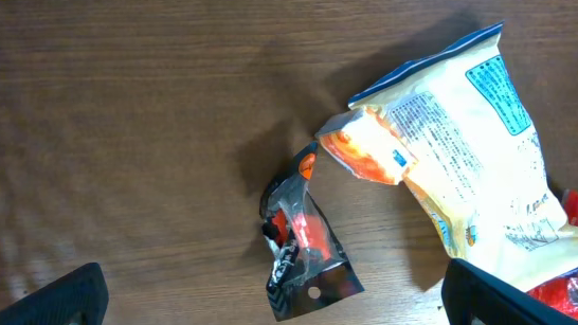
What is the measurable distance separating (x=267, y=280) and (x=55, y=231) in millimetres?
182

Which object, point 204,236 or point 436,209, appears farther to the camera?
point 204,236

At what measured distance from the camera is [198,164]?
28.3 centimetres

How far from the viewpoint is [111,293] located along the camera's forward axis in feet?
0.94

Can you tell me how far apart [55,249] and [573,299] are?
1.421ft

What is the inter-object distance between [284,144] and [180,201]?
99mm

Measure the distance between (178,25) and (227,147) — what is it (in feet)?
0.34

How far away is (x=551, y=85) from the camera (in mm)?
307

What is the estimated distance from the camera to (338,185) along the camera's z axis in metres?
0.30

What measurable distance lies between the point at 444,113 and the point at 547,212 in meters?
0.11

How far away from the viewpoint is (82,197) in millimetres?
277

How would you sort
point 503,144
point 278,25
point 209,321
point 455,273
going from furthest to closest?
point 209,321, point 278,25, point 503,144, point 455,273

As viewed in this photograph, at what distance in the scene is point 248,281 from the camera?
0.30 meters

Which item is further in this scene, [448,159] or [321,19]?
[321,19]

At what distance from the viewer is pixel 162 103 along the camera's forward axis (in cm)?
27.5

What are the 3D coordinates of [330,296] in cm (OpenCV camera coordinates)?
(3.3, 10.7, 27.5)

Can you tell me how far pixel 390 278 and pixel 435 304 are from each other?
0.05m

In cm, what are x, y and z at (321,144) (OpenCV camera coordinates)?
(2.5, -1.4, 27.1)

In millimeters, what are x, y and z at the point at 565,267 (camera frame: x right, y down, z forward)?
(205, 78, 261)

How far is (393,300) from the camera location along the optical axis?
1.031 ft

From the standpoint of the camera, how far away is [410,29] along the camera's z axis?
0.29 meters

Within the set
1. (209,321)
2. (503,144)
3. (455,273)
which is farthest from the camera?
(209,321)

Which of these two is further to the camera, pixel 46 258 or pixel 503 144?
pixel 46 258
